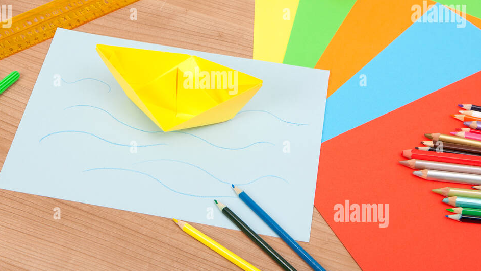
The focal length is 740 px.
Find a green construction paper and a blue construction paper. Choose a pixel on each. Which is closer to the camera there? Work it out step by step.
Green construction paper: at (335, 8), depth ≈ 84.6 cm
Blue construction paper: at (168, 164), depth ≈ 71.8 cm
Comparison: 71.8 < 84.6
Answer: blue construction paper
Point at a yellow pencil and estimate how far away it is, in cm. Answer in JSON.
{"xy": [239, 263], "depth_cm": 65.9}
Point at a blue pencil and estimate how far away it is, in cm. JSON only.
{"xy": [295, 246], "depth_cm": 66.7}
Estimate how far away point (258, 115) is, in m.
0.75
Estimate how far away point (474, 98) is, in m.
0.76
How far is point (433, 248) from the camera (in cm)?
67.2
